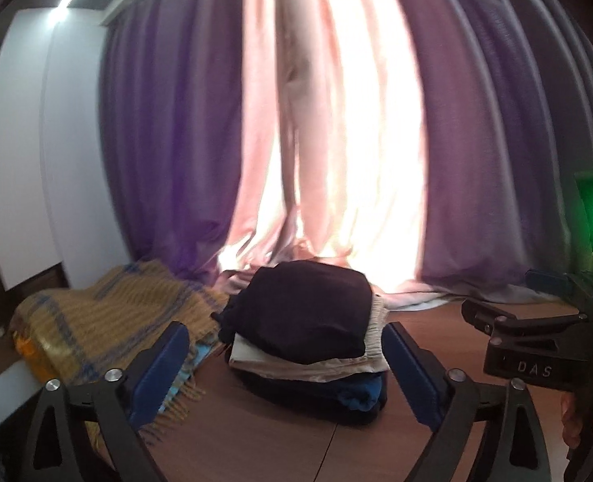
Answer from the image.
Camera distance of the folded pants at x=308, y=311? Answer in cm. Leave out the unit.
28.9
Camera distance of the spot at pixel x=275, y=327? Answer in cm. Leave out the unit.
26.9
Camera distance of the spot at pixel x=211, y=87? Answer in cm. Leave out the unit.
51.8
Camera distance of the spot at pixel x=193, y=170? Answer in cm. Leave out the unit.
57.4
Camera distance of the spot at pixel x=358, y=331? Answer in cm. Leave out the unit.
25.7
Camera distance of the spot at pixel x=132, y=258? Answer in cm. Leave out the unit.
82.4
